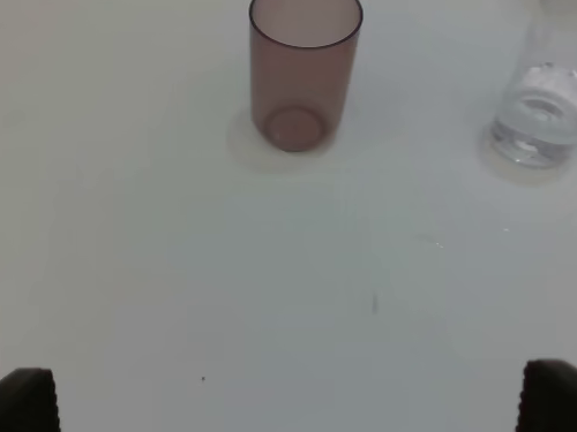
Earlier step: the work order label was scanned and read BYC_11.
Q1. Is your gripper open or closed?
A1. open

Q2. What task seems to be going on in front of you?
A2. unclear, perhaps reaching for an item on the table

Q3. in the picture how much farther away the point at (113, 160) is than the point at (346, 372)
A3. about 8.2 centimeters

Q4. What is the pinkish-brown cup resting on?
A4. a pale tabletop

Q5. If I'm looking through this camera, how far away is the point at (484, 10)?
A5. about 57.0 centimeters

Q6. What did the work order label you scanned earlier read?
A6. BYC_11

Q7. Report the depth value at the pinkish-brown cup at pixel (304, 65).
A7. about 39.4 centimeters

